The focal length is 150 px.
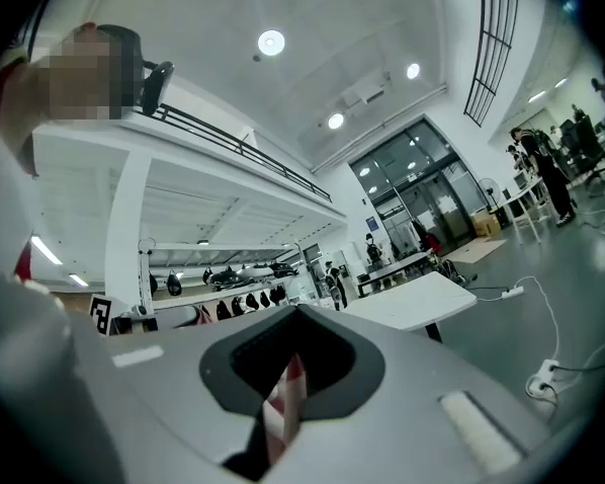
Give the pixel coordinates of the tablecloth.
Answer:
[282, 409]

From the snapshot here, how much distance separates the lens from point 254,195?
2.134 m

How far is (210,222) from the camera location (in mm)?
2706

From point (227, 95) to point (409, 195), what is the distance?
6.063 m

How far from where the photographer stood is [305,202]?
3.119 metres

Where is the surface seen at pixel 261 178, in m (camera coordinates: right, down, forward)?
(-0.637, -0.979, 2.213)

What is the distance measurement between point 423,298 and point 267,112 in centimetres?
530.9

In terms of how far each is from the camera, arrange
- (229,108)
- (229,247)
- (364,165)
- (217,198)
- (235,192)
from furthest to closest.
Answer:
(364,165)
(229,108)
(217,198)
(235,192)
(229,247)

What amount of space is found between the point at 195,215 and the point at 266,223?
5.452 ft

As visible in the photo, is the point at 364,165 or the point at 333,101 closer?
the point at 333,101

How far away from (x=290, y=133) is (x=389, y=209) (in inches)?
169.68

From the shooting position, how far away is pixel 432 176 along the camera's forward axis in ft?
12.913

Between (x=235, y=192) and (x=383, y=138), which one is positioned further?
(x=383, y=138)

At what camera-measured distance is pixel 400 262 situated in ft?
7.403

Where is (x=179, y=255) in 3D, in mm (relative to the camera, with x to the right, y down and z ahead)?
(-1159, 146, 1219)

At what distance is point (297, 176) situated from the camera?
4.013 meters

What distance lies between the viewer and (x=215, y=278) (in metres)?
1.417

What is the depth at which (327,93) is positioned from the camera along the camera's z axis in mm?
3480
